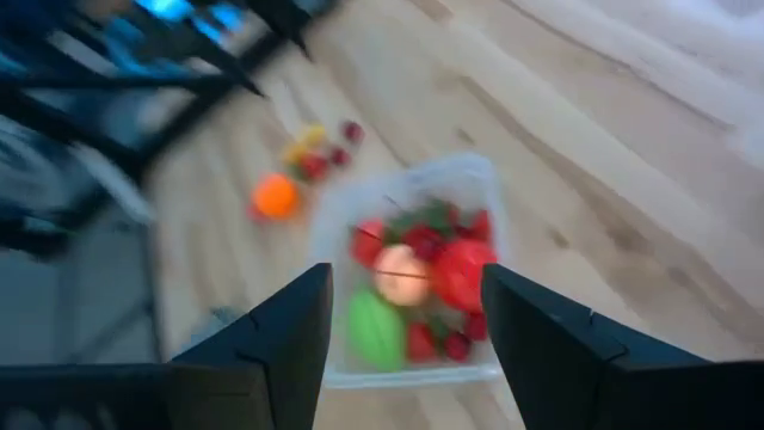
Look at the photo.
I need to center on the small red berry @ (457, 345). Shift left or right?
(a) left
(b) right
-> b
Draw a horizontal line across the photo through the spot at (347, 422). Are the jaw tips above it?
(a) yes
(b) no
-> a
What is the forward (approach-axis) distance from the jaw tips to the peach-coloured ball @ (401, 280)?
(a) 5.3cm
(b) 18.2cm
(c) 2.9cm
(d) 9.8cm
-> b
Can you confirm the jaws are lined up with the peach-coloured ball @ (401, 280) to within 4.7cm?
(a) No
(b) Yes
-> a
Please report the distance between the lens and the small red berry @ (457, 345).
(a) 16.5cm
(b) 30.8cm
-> b
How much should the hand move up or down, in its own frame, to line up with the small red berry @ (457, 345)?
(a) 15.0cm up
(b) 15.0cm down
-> b
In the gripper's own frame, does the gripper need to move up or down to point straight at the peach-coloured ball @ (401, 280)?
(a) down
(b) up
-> a
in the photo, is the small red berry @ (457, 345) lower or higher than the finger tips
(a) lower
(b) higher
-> a
